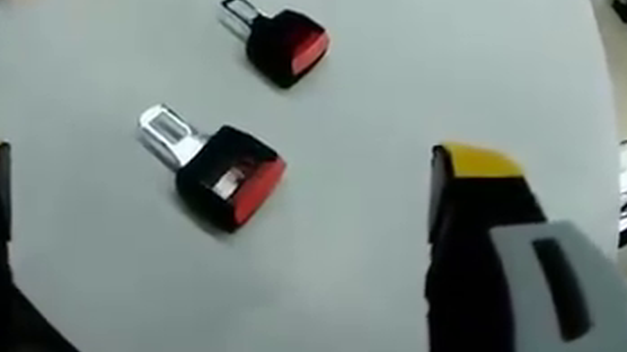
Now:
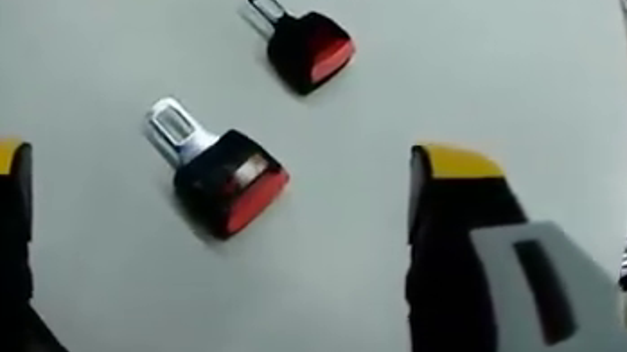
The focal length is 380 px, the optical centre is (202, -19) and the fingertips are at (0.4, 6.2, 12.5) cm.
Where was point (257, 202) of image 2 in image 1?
[259, 191]
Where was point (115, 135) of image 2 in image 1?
[108, 142]
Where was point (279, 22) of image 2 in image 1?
[254, 23]
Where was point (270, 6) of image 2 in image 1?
[244, 8]
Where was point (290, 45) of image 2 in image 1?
[267, 44]
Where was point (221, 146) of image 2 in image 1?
[217, 142]
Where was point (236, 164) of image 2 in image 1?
[234, 158]
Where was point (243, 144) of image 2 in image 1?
[238, 138]
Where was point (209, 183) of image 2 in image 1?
[211, 179]
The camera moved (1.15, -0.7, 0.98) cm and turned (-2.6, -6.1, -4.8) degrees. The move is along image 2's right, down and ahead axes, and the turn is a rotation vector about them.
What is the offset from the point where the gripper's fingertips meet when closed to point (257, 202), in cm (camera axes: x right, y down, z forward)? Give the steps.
Match in image 1: (259, 191)
Lens distortion: too large to triangulate
Depth by eye ≈ 17.2 cm
Right of the camera ≈ 2.8 cm
Down from the camera ≈ 11.5 cm
Offset = (right, down, depth) − fingertips = (2.8, 11.5, 17.2) − (0.4, 6.2, 12.5) = (2.4, 5.3, 4.7) cm
Between the fingers? no
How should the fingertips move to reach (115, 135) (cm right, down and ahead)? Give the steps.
Match in image 1: (108, 142)
Lens distortion: too large to triangulate
Depth by eye ≈ 21.6 cm
Right of the camera ≈ -5.4 cm
Down from the camera ≈ 9.5 cm
Offset = (right, down, depth) − fingertips = (-5.4, 9.5, 21.6) − (0.4, 6.2, 12.5) = (-5.8, 3.3, 9.1) cm
Between the fingers? no
